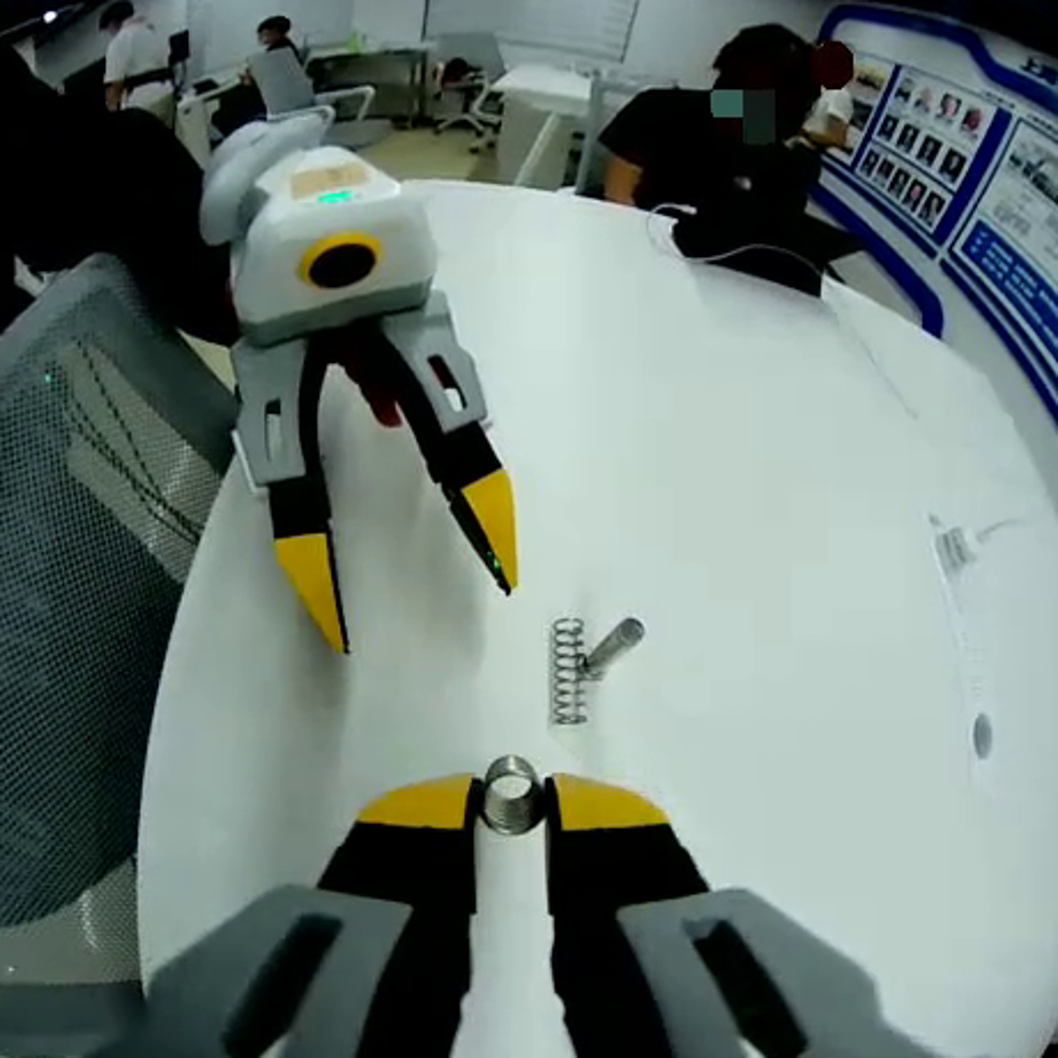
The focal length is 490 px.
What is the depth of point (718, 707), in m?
0.237
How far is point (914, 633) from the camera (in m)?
0.277
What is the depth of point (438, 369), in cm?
18.8
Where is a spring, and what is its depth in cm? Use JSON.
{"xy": [569, 647], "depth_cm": 24.1}
